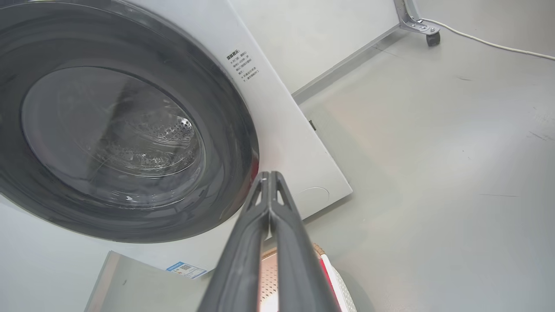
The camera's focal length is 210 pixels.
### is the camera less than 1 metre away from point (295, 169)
yes

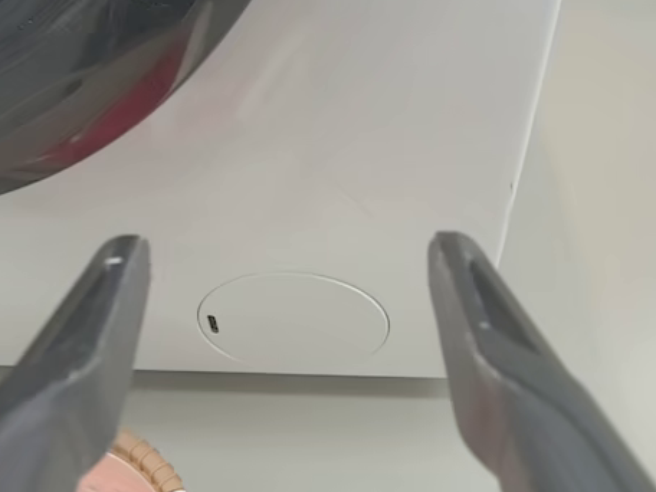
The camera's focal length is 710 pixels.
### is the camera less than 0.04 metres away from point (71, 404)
no

